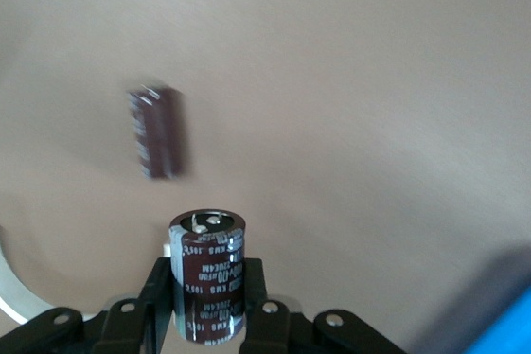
> With image rows numbered from the top starting at zero, is the row number of the dark cylindrical electrolytic capacitor smaller than that of the small dark-brown block near (156, 131)?
no
> If a depth map placed the small dark-brown block near (156, 131) at the distance where the dark cylindrical electrolytic capacitor really is, would the mapped distance for the small dark-brown block near (156, 131) be too low or too high?
too low
> Suppose a depth sensor's output is colored so far things are bright and near things are dark. Which of the dark cylindrical electrolytic capacitor or the small dark-brown block near (156, 131) shows up darker?
the dark cylindrical electrolytic capacitor
